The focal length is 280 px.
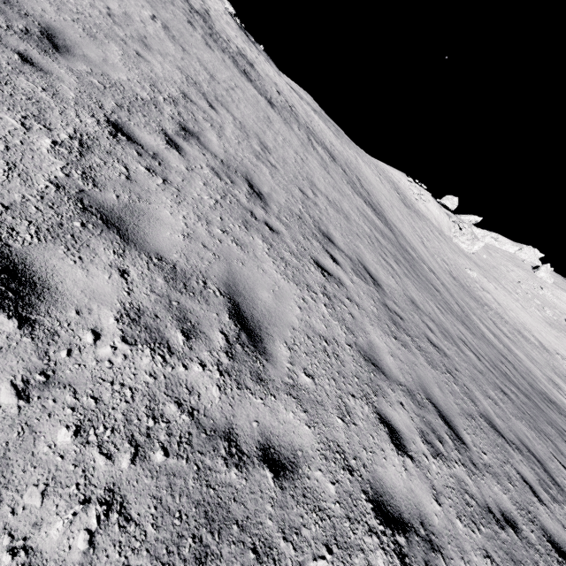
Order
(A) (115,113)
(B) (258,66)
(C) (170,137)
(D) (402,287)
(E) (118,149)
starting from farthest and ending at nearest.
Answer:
(B) (258,66), (D) (402,287), (C) (170,137), (A) (115,113), (E) (118,149)

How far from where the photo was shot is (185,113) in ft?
21.7

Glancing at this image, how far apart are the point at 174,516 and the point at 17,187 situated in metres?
2.85

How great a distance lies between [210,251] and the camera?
3658mm

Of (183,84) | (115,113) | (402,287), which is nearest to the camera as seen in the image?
(115,113)

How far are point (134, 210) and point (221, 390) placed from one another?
2.26 metres

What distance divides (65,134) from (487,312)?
3350cm

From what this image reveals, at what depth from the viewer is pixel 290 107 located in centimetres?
2005

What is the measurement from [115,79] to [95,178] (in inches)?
144

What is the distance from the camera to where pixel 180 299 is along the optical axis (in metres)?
2.79

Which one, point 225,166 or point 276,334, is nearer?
point 276,334

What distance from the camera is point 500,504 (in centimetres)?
414

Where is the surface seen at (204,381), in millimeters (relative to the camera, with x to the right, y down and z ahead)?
(-653, 823, 2361)

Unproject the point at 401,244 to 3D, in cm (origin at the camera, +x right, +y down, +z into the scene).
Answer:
(699, -228, 1675)

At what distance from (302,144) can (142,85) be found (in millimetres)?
9837

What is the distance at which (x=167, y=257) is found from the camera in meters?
3.06

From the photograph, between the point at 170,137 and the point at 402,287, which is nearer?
the point at 170,137

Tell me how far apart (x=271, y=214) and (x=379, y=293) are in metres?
3.63

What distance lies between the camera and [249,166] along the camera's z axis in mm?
7234

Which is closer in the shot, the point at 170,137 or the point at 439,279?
the point at 170,137

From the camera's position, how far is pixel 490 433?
19.1 feet

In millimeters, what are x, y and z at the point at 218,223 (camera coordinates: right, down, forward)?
(-974, -906, 4297)

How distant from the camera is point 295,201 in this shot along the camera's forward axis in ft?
26.2
